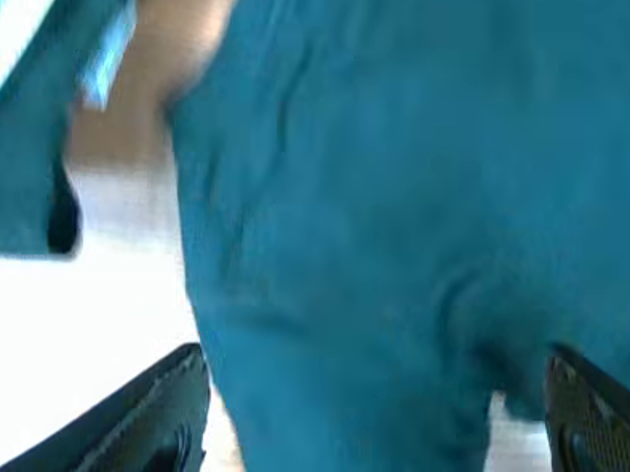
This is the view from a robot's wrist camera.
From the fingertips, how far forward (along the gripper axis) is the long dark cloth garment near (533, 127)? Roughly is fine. 22 cm.
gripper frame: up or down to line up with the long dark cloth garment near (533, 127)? Down.
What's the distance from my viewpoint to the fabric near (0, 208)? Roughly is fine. 16 cm.
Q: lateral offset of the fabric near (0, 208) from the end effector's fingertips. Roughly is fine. Left by 12 cm.
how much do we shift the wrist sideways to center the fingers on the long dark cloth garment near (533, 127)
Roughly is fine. Right by 9 cm.
